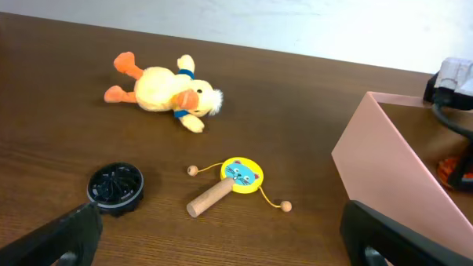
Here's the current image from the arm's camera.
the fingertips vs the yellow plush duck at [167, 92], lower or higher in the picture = lower
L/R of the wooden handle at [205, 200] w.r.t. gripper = left
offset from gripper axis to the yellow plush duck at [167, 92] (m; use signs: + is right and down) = -0.073, 0.037
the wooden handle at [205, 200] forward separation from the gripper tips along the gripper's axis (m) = 0.122
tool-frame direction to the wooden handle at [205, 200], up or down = down
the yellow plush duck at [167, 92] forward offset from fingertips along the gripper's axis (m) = 0.251
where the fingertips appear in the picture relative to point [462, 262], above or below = above
